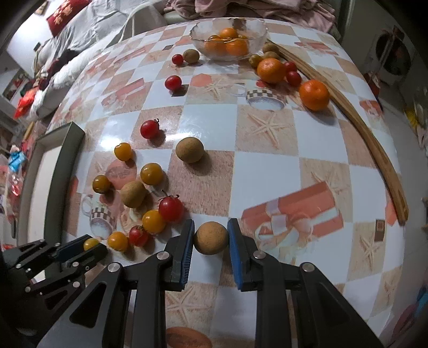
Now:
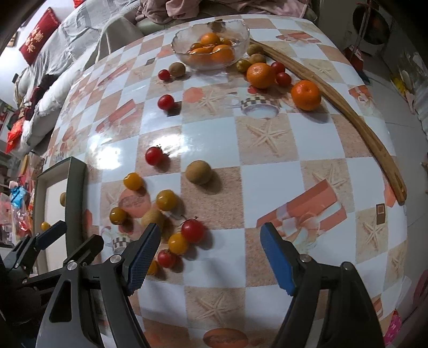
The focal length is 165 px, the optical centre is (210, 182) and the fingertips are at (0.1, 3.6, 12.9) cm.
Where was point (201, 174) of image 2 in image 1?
[191, 151]
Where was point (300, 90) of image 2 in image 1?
[309, 88]
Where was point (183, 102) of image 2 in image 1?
[191, 85]
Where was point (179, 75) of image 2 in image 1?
[191, 61]
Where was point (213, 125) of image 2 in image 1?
[214, 109]
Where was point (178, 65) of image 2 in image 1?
[192, 52]
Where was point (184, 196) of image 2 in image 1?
[170, 173]
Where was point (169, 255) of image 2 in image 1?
[141, 232]
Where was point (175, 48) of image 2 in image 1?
[192, 35]
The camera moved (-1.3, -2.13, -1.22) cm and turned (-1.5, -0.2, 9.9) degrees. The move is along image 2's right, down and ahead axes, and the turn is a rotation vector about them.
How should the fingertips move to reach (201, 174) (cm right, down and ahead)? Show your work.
In image 1: (191, 151)
Lens distortion: small
Corrected for the turn = (191, 151) rotated by (1.5, 0.2, -9.9) degrees = (186, 150)
Parallax in y = 150 − 174 = -24 px
Pixels from centre = 150 − 182 = -32 px
Depth = (focal length × move down − pixels from centre × move ahead) / parallax = (165 × (-2.13) − (-32) × (-1.22)) / (-24) = (-351.45 − 39.04) / (-24) = -390.49 / (-24) = 16.3 cm
Right of the camera = (x − centre x) × depth / focal length = (201 − 210) × 16.3 / 165 = -0.9 cm
Down from the camera = (y − centre y) × depth / focal length = (174 − 182) × 16.3 / 165 = -0.8 cm
From the fingertips = (right, down, depth) − fingertips = (-0.9, -0.8, 16.3) − (0.1, 3.6, 12.9) = (-1.0, -4.4, 3.4) cm
Is that point where the fingertips would close? no
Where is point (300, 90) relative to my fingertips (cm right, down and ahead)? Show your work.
In image 1: (309, 88)
Lens distortion: too large to triangulate
Estimated depth ≈ 14.7 cm
Right of the camera ≈ 10.5 cm
Down from the camera ≈ -10.6 cm
From the fingertips = (right, down, depth) − fingertips = (10.5, -10.6, 14.7) − (0.1, 3.6, 12.9) = (10.4, -14.2, 1.8) cm
Is that point where the fingertips would close? no
